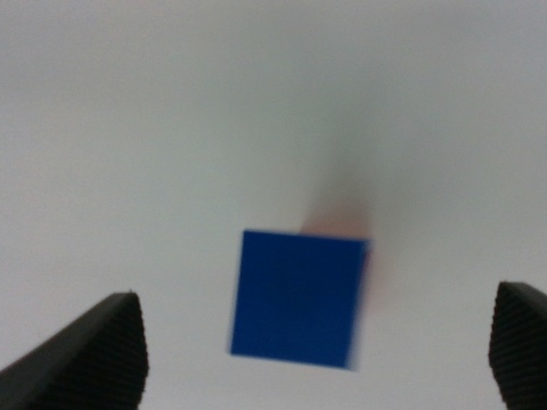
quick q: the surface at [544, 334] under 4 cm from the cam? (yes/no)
No.
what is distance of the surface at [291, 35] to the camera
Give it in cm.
The estimated depth of the surface at [291, 35] from the camera is 35.1 cm.
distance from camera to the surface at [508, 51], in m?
From the lens, the surface at [508, 51] is about 0.328 m away.
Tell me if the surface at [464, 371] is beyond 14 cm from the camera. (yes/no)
Yes.
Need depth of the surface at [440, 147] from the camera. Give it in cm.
The estimated depth of the surface at [440, 147] from the camera is 32.9 cm.
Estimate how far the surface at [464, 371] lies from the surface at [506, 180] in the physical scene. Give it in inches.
A straight line from the surface at [506, 180] to the surface at [464, 371] would be 4.8 in long.
